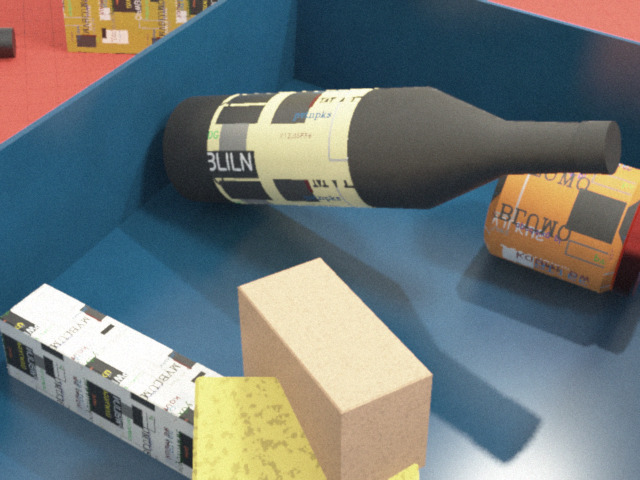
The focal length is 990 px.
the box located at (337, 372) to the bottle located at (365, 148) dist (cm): 20
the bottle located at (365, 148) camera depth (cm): 60
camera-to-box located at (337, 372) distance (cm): 44
